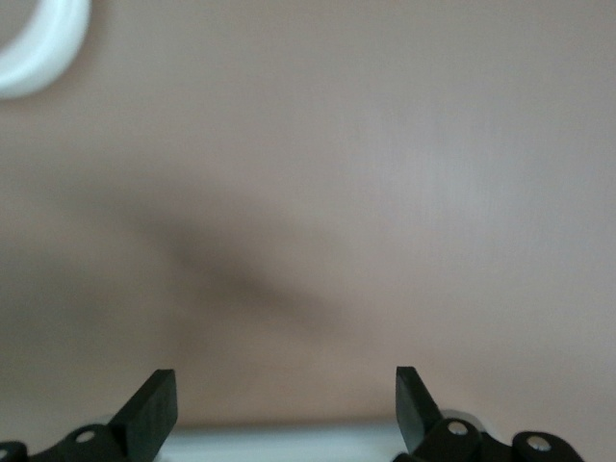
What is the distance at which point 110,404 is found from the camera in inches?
12.50

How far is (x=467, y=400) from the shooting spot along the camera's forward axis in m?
0.311

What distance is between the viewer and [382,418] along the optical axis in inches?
12.36

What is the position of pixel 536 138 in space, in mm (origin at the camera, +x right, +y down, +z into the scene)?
(170, -73, 279)

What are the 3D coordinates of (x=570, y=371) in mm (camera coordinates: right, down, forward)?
(215, 113, 306)

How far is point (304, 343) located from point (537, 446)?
0.735 ft

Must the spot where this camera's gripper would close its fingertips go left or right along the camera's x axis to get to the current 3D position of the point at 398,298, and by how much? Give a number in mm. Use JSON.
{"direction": "right", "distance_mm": 81}

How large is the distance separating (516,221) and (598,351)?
0.131m

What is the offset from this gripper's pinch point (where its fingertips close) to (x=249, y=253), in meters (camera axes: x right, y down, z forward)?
(-0.038, -0.048, 0.131)

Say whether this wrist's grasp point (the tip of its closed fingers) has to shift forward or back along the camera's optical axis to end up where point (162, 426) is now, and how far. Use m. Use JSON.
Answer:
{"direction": "back", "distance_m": 0.028}

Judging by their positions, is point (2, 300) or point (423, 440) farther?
point (2, 300)

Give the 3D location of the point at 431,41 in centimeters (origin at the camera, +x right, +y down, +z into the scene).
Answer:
(8.8, -14.1, 27.0)

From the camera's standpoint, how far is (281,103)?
27.8 cm

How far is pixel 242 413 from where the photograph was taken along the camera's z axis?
316 mm

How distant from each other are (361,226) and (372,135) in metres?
0.070

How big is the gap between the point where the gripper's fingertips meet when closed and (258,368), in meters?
0.157

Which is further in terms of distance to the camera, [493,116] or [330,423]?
[330,423]

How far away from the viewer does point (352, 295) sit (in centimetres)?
29.9

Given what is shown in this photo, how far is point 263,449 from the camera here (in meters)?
0.297

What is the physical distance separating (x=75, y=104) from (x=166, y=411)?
0.248m

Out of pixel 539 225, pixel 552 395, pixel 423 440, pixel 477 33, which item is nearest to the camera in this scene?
pixel 423 440

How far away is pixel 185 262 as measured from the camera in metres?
0.297

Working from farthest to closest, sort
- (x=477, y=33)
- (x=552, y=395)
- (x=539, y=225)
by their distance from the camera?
(x=552, y=395)
(x=539, y=225)
(x=477, y=33)

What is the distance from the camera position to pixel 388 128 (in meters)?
0.279

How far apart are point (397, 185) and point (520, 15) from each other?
148 millimetres

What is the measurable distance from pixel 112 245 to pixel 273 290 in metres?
0.134
